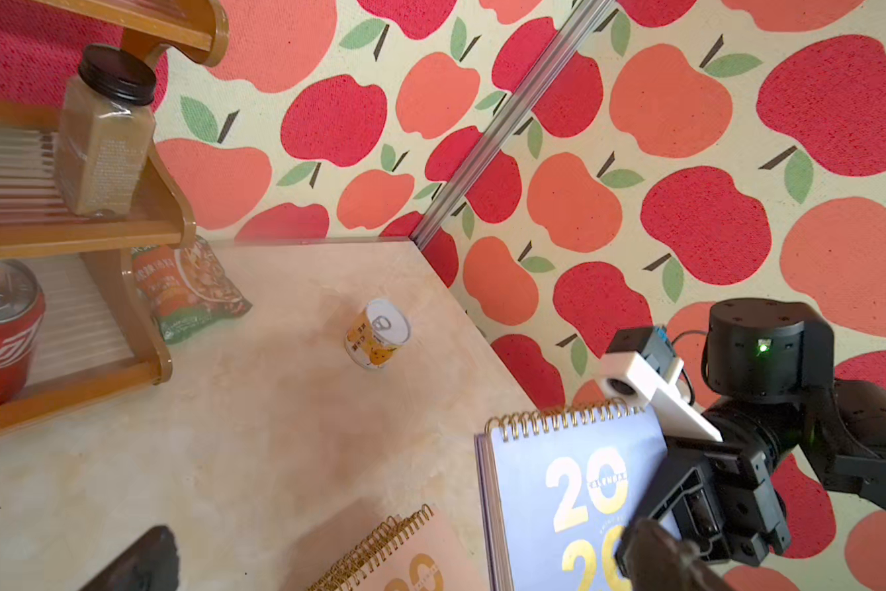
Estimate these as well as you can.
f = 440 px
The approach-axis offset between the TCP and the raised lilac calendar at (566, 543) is 10 cm.
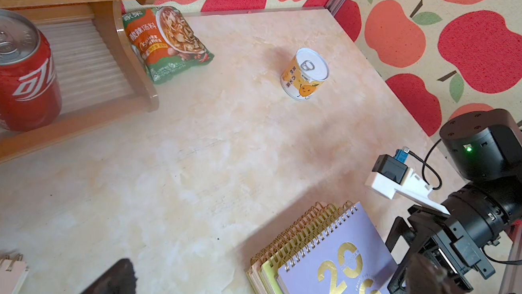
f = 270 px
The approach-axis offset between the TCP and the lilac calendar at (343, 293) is 12 cm.
